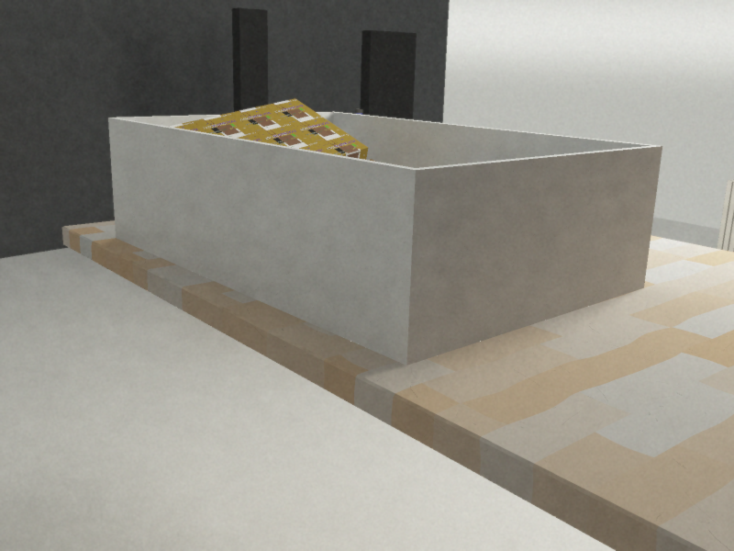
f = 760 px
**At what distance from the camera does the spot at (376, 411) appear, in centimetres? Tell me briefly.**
Maybe 62.4 centimeters.

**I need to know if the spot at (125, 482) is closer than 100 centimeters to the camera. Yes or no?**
No

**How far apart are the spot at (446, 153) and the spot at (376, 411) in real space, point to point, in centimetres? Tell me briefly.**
About 57.9 centimeters apart.

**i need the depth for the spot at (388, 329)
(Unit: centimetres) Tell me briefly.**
Somewhere near 67.2 centimeters.

